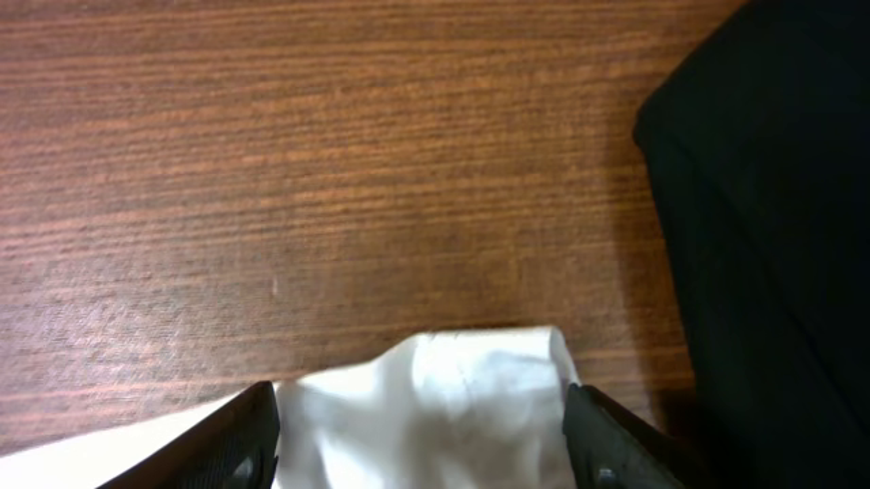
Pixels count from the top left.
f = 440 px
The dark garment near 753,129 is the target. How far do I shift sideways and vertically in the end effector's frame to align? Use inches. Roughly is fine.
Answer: 3 in right; 2 in up.
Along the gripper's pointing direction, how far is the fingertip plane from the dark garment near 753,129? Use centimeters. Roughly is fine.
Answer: 3 cm.
